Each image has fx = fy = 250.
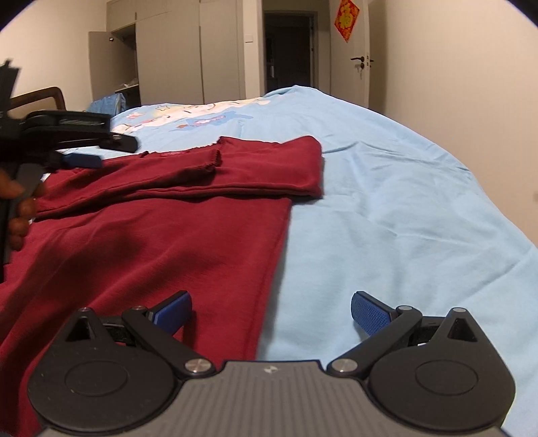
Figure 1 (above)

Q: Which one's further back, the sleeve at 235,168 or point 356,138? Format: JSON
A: {"value": "point 356,138"}
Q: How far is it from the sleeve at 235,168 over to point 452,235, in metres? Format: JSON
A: {"value_m": 0.258}
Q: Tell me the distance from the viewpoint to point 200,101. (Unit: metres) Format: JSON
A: {"value_m": 2.522}
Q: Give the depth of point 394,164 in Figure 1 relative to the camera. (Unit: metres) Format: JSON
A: {"value_m": 0.332}
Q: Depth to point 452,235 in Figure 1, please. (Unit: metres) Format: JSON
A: {"value_m": 0.194}
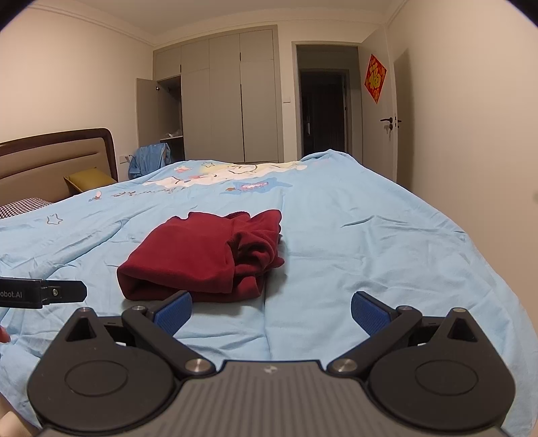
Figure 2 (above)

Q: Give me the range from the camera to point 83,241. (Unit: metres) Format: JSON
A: {"value_m": 0.506}
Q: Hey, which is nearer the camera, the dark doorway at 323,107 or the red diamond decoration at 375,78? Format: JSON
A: {"value": "red diamond decoration"}
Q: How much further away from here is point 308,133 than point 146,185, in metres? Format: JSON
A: {"value_m": 2.821}
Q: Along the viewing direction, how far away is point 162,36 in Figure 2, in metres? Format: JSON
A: {"value_m": 2.447}
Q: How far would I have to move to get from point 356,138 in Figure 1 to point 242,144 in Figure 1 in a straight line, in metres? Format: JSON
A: {"value_m": 0.227}
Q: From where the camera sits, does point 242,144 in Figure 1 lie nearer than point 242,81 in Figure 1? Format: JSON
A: {"value": true}
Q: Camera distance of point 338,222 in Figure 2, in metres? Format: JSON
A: {"value_m": 0.552}
